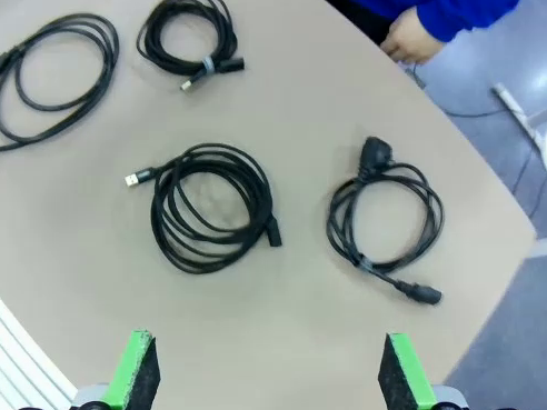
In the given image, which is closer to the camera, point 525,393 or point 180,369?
point 180,369

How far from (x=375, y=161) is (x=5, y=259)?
1.493 ft

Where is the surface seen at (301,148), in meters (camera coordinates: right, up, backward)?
(0.035, 0.070, -0.489)

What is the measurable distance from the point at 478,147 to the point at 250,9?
1.46m

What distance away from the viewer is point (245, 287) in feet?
1.44

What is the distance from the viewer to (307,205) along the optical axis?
1.556 ft

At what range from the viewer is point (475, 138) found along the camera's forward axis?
5.384 ft

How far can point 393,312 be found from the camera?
0.47 metres

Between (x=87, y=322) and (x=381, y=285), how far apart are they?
34.8 centimetres

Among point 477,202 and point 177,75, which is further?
point 477,202

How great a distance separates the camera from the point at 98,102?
0.45 m

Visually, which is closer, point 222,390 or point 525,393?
point 222,390

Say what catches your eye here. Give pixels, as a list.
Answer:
- cables [210,207]

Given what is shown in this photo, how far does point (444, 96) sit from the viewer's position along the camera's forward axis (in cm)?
166.3

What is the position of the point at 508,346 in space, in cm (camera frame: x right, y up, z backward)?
(103.0, -59.1, -145.5)

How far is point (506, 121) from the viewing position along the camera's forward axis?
1707 mm

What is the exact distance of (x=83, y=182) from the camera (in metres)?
0.43

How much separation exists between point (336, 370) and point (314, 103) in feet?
1.09
